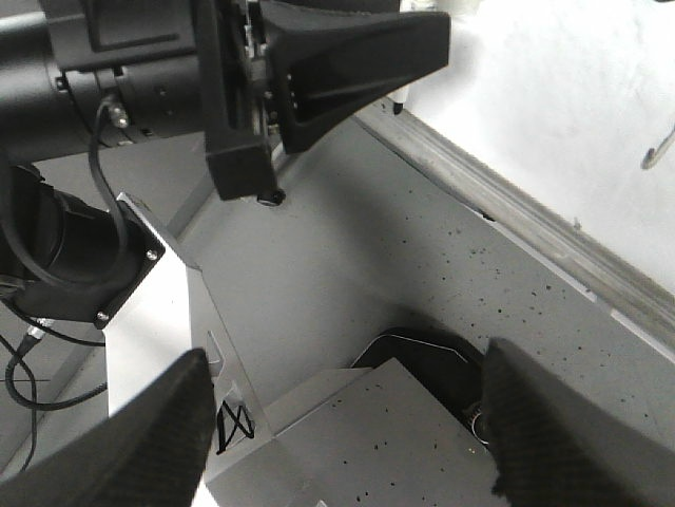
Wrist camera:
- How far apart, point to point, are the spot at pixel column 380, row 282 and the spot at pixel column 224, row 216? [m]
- 0.50m.
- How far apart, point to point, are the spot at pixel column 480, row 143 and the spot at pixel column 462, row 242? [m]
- 0.94m.
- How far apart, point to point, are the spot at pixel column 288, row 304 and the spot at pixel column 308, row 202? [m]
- 0.27m.
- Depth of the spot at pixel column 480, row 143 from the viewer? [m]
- 0.24m.
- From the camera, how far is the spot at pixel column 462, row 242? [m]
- 1.16m.
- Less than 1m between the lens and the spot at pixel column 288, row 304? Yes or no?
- No.
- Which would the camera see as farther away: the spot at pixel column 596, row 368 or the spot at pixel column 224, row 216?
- The spot at pixel column 224, row 216.
